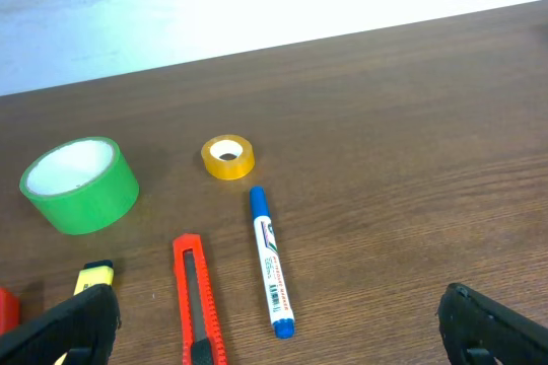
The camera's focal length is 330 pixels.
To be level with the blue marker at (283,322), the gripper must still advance 81 millimeters.
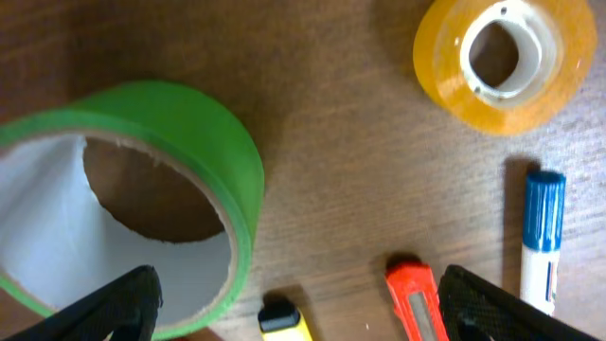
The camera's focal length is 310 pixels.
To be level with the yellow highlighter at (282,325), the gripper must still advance 43 millimeters.
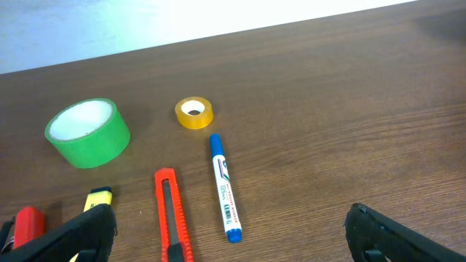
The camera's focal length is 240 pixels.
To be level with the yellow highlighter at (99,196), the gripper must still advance 129 millimeters.
